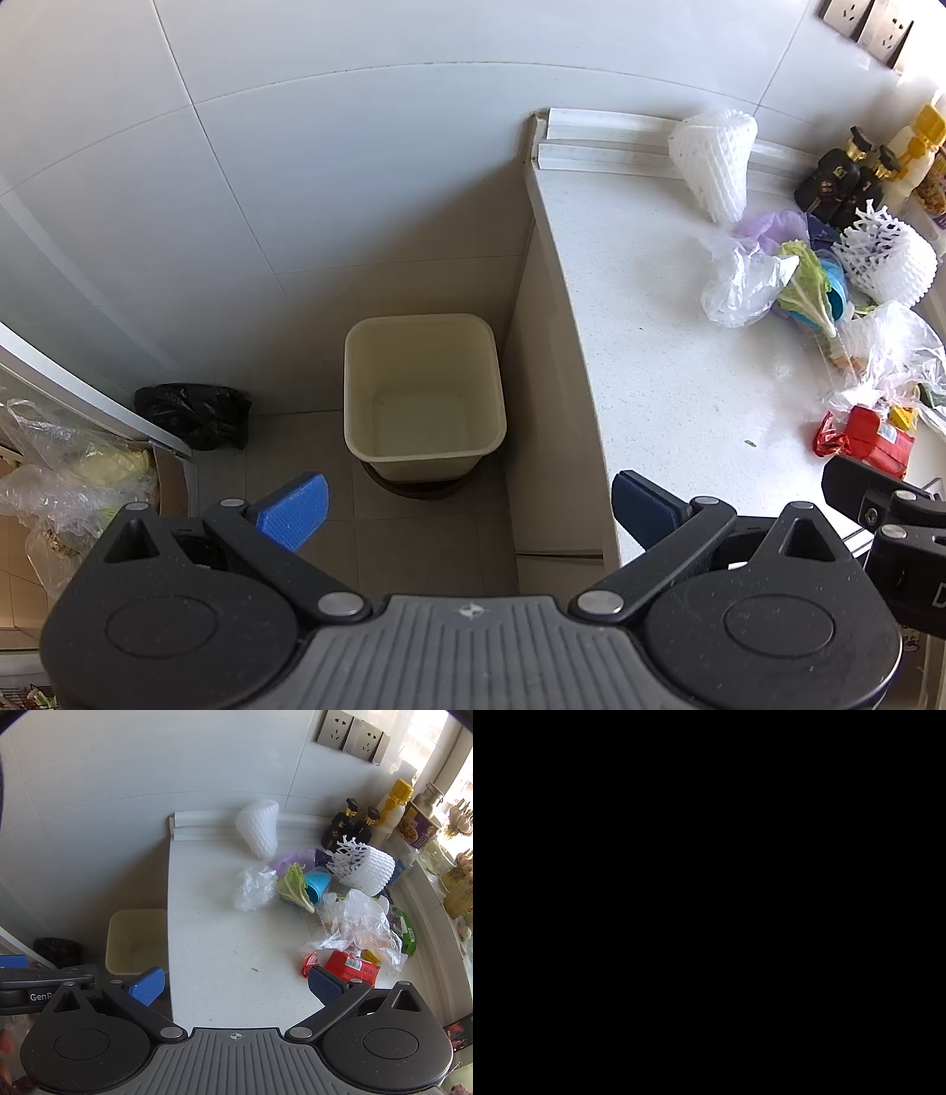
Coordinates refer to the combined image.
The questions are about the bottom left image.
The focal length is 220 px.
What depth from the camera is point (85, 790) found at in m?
0.318

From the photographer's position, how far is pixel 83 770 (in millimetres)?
279

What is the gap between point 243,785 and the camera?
40.0 cm

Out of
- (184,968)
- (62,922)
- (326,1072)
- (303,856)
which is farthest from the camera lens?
(62,922)

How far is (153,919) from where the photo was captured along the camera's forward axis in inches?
27.66

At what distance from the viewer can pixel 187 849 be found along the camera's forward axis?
0.457 meters

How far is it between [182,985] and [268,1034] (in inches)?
11.18

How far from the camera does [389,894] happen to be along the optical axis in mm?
477

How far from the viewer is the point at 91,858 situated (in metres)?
0.473

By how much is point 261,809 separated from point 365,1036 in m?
0.442

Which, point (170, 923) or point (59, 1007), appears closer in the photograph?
point (59, 1007)

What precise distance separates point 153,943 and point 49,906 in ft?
1.448

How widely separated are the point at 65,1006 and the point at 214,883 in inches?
14.54

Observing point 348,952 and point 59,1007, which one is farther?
point 348,952

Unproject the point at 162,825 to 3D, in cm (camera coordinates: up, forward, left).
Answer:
(20.2, 45.2, 16.9)

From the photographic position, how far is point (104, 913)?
2.248ft

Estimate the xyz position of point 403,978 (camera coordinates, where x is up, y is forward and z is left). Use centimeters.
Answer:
(-14.1, 37.0, -36.7)
